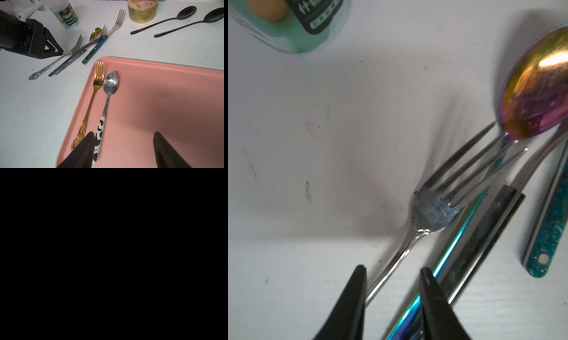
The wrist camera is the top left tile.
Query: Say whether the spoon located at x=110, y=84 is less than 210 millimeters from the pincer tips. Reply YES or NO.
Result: YES
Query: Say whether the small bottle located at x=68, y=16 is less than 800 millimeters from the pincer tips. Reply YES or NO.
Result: YES
